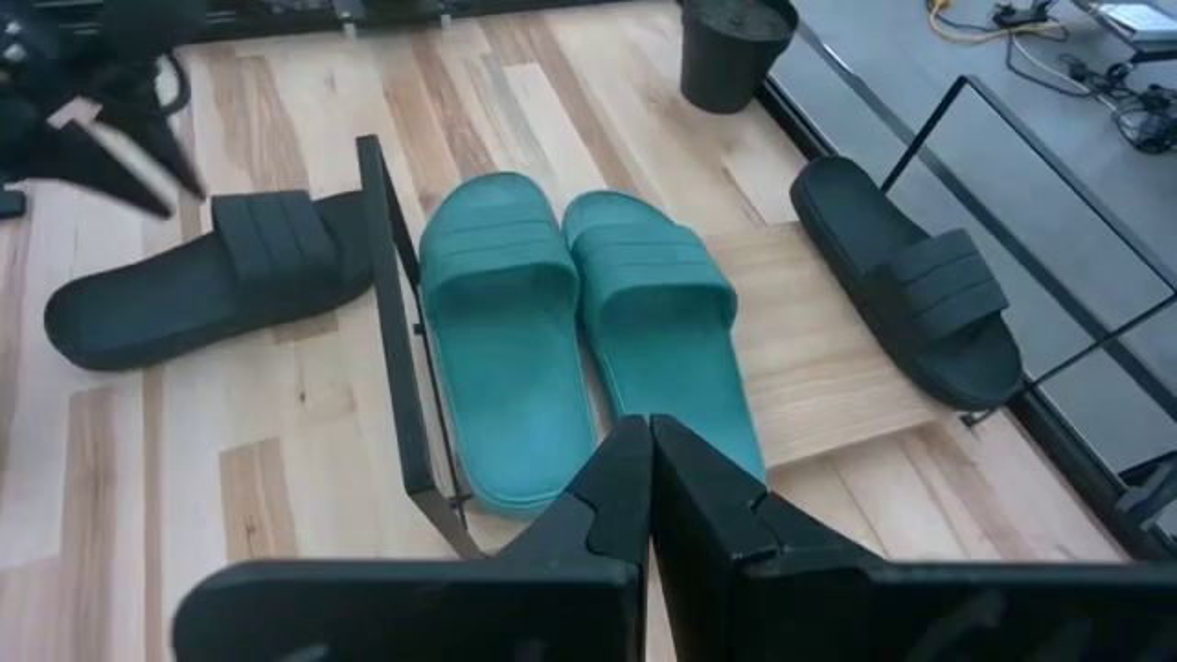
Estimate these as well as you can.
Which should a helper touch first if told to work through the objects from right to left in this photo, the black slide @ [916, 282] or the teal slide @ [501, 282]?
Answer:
the black slide
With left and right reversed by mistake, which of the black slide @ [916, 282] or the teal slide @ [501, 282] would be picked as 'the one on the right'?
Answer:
the teal slide
